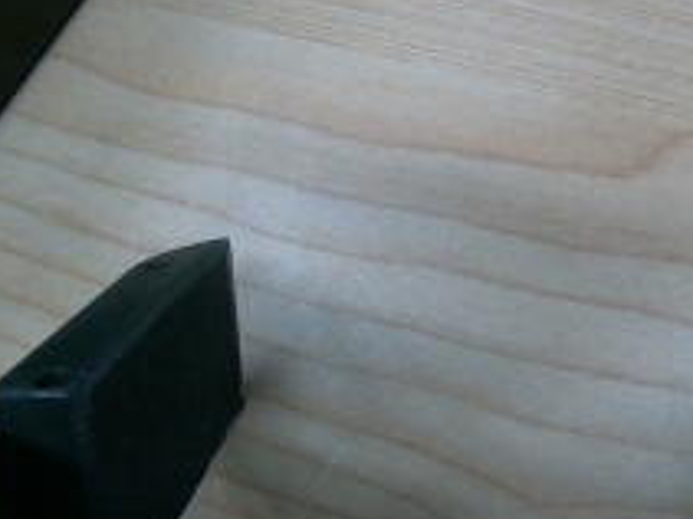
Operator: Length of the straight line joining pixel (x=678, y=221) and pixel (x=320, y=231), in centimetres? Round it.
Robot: Roughly 6 cm.
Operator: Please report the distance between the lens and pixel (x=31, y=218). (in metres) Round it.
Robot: Roughly 0.12 m.
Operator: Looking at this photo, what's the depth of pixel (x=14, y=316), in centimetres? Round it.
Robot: Roughly 11 cm.
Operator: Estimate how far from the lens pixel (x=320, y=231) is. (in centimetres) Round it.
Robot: Roughly 11 cm.
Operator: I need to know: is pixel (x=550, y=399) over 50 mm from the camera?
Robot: Yes.
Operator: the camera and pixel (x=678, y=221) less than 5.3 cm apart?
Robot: No.
